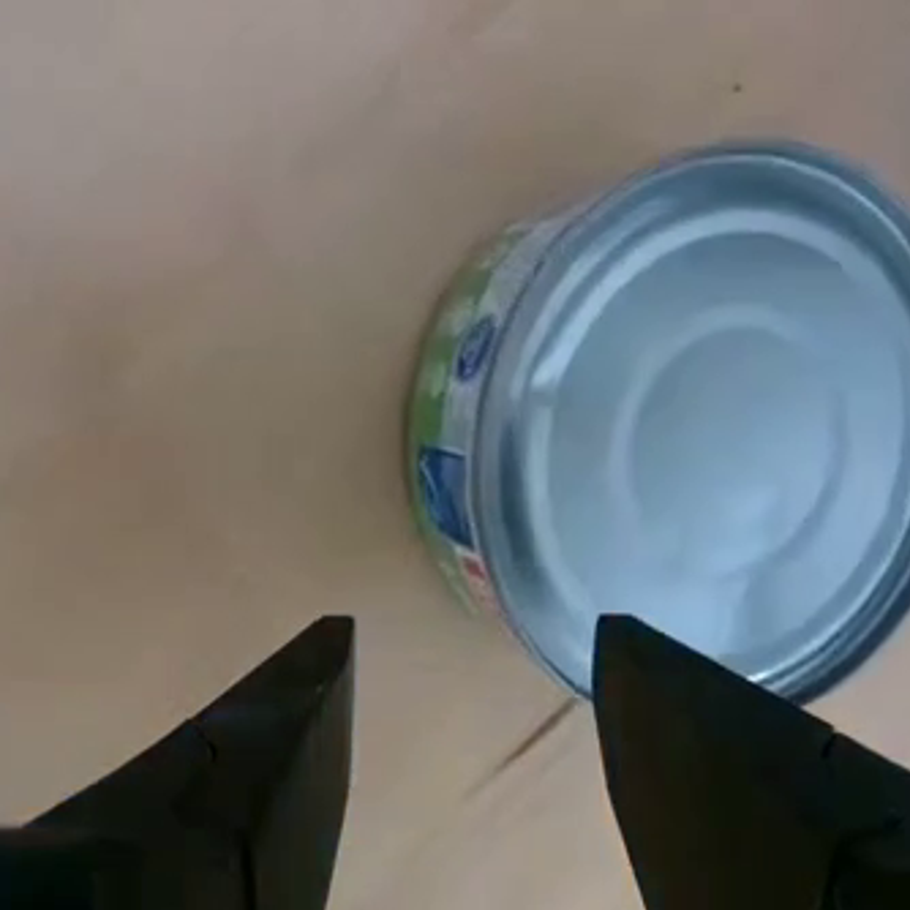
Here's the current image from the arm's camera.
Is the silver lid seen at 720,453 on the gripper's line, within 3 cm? no
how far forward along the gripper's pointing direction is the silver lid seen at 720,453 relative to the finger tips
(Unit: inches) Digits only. 0.7
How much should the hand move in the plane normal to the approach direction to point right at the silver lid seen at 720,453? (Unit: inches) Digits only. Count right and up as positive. 1.5, 0.8
